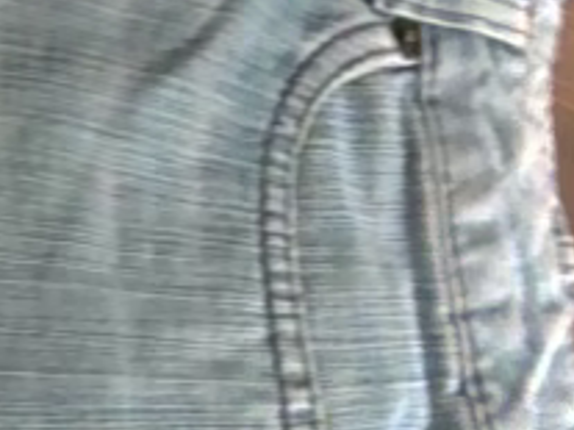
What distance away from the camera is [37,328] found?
0.142 m

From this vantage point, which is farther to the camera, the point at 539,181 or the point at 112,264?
the point at 539,181

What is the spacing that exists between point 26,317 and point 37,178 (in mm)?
23

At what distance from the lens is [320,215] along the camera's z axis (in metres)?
0.198

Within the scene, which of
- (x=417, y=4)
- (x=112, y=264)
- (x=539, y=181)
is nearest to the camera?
(x=112, y=264)

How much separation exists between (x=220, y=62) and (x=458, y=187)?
7.4 centimetres

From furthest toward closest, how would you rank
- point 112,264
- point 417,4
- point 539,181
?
point 539,181
point 417,4
point 112,264

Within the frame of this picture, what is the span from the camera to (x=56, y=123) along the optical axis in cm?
14.8

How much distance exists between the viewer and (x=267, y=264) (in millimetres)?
182

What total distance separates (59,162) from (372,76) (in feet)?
0.295

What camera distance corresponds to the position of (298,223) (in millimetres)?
192

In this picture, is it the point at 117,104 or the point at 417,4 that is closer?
the point at 117,104

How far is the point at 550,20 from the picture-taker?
26.0 cm

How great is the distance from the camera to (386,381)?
20.3cm

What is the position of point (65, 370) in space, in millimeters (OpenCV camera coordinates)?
(-36, 25, 144)

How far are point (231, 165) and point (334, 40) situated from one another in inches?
1.76

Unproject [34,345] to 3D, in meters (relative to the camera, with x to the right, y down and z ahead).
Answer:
(-0.040, 0.021, 0.141)

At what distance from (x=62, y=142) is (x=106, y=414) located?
46 millimetres

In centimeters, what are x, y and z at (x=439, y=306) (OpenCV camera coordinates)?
(3.2, 2.0, 21.7)

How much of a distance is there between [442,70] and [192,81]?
0.076m

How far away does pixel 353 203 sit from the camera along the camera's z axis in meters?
0.207

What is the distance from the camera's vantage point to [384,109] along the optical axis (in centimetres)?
21.6
